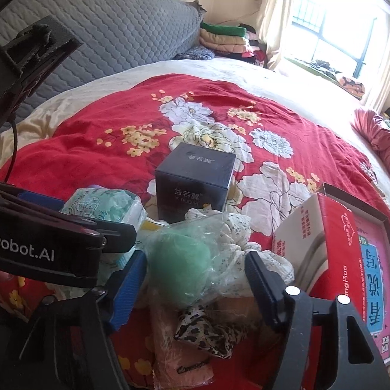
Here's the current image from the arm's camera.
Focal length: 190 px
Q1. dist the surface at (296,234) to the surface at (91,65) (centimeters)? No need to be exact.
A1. Best guess: 85 cm.

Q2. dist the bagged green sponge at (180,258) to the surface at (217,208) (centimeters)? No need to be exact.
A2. Best guess: 9 cm.

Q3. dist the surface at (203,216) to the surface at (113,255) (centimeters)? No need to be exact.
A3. Best guess: 8 cm.

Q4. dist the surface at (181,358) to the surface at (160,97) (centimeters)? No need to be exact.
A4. Best guess: 53 cm.

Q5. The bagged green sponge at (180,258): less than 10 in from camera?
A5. yes

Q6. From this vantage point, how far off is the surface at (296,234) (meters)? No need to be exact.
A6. It's about 0.15 m away.

